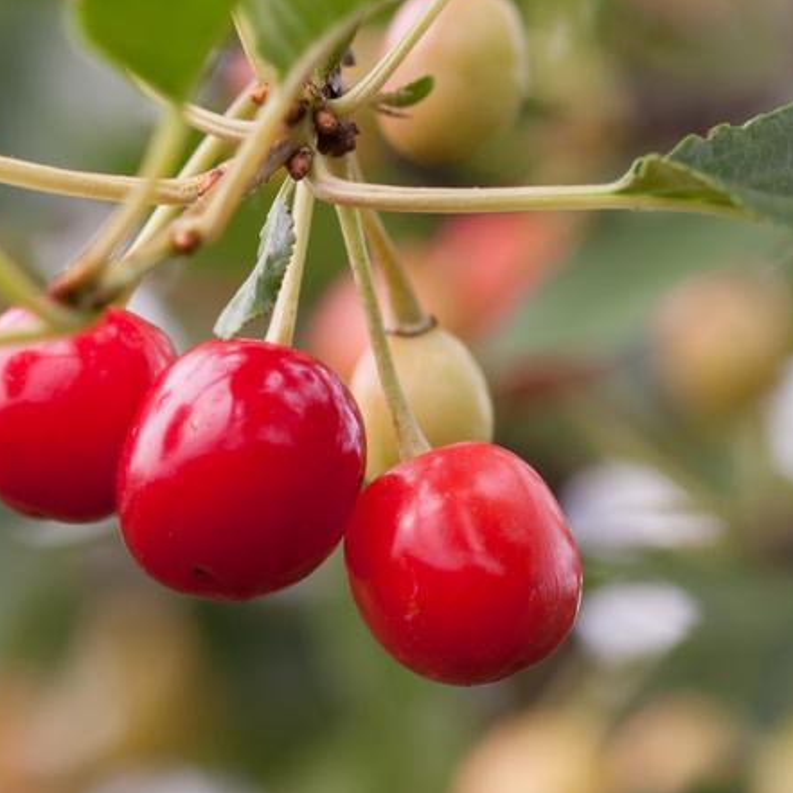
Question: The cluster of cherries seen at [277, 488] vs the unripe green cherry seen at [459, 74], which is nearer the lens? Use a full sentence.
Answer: Out of the cluster of cherries seen at [277, 488] and the unripe green cherry seen at [459, 74], closest to the camera is the cluster of cherries.

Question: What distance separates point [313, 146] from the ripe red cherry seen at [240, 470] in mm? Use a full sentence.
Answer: The 3D distance between point [313, 146] and the ripe red cherry seen at [240, 470] comes to 26 millimeters.

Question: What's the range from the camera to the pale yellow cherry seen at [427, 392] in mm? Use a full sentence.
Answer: The pale yellow cherry seen at [427, 392] has a depth from the camera of 252 millimeters.

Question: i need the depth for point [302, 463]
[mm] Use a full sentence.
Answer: From where the picture was taken, point [302, 463] is about 225 millimeters away.

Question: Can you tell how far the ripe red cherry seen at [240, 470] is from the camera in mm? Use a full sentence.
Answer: The range from the camera to the ripe red cherry seen at [240, 470] is 222 millimeters.

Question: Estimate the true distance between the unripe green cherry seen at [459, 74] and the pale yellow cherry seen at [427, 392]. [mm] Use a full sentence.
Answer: The segment joining the unripe green cherry seen at [459, 74] and the pale yellow cherry seen at [427, 392] has a length of 28 millimeters.

